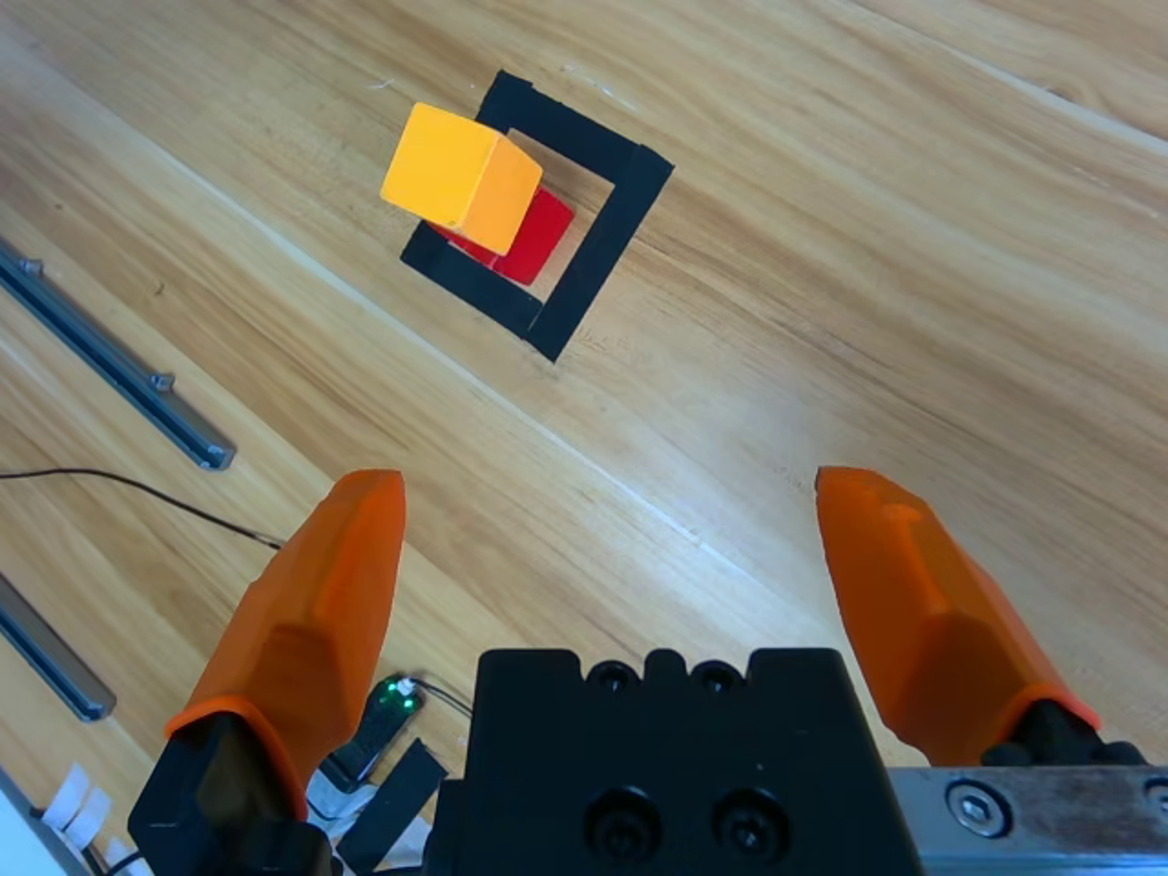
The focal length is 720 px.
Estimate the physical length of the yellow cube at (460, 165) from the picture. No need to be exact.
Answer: 2 inches
